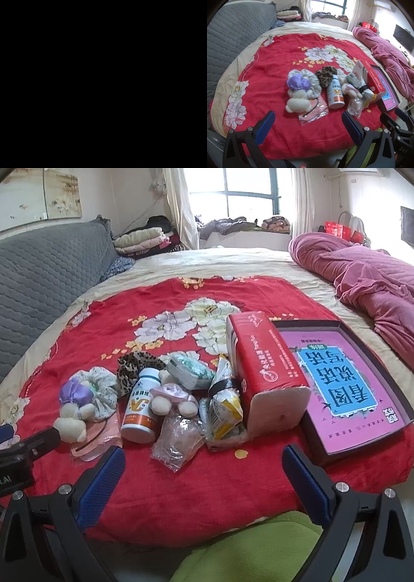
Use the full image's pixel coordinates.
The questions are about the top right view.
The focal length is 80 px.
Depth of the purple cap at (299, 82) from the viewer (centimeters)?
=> about 19.4 centimeters
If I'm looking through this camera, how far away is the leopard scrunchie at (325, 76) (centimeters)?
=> about 24.6 centimeters
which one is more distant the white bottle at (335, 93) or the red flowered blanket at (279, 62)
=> the red flowered blanket
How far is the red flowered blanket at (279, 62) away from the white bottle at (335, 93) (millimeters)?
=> about 277 millimeters
